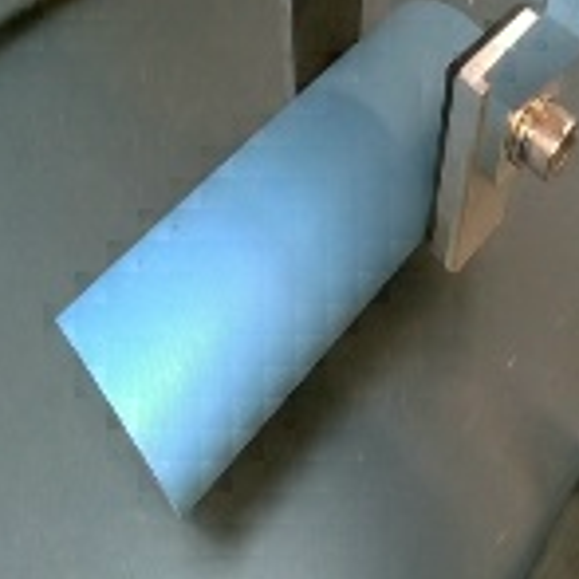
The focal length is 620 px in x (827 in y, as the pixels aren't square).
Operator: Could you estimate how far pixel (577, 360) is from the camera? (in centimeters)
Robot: About 14.4 centimeters.
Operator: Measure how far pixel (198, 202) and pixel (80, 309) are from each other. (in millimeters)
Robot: About 28 millimeters.
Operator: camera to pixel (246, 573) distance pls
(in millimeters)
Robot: About 132 millimeters.
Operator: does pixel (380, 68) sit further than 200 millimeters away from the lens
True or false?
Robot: False.
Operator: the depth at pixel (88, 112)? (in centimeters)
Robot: About 20.1 centimeters.
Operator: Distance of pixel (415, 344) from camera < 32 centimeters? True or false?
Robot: True.
